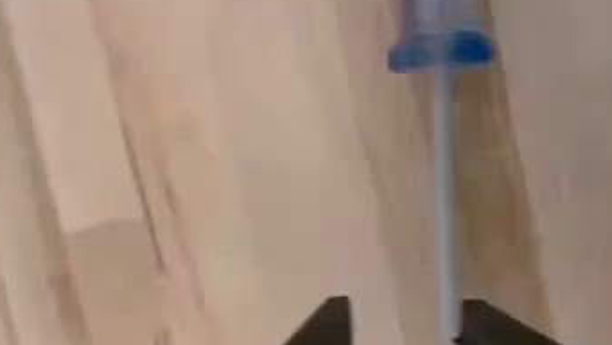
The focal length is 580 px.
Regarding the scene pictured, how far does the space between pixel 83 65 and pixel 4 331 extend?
0.12m

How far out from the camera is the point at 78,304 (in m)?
0.23

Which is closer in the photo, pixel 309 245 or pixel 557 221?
pixel 557 221

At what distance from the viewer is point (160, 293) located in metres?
0.21

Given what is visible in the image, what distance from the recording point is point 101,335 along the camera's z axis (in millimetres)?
230

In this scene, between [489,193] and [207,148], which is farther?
[207,148]

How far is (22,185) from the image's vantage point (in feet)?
0.81

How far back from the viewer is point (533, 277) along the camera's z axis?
0.15m

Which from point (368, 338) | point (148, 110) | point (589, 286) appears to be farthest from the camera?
point (148, 110)

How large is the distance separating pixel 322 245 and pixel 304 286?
0.01 meters

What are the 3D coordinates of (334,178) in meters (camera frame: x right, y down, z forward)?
(0.009, 0.002, 0.182)

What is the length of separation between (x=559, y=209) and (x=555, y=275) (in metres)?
0.02

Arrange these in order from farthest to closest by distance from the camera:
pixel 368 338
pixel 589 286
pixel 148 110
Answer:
pixel 148 110
pixel 368 338
pixel 589 286

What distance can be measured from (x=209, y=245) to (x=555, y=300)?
11.4 centimetres

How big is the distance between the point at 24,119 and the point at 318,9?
0.13 m

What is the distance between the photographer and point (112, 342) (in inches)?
8.94

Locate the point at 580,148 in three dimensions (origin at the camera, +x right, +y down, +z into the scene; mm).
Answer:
(72, -6, 148)

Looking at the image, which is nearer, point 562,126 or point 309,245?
point 562,126

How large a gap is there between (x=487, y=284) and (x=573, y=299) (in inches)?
0.91

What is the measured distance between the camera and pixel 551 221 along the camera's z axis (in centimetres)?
15.1

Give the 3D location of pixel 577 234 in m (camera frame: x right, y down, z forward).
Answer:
(0.072, 0.016, 0.148)

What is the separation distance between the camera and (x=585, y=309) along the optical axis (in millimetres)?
147

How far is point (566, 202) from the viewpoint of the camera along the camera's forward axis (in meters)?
0.15
